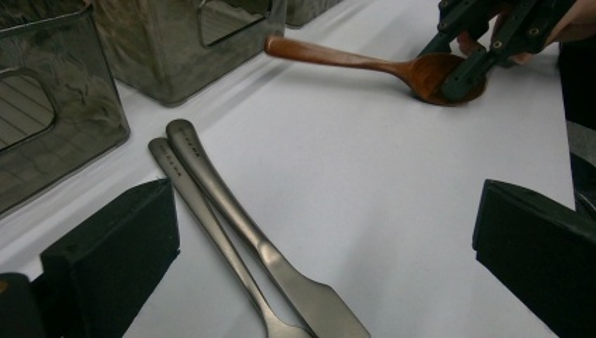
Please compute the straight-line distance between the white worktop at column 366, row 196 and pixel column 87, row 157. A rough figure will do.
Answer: They're about 16 centimeters apart.
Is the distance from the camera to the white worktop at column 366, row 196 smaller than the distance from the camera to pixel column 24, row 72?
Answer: No
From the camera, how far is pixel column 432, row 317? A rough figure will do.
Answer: Looks like 13 centimeters.
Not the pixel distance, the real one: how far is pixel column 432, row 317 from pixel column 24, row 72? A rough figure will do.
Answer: Looks like 20 centimeters.
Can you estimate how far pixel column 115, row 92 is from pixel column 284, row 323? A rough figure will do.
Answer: Around 15 centimeters, point to point.
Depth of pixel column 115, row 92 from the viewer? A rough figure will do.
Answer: About 17 centimeters.
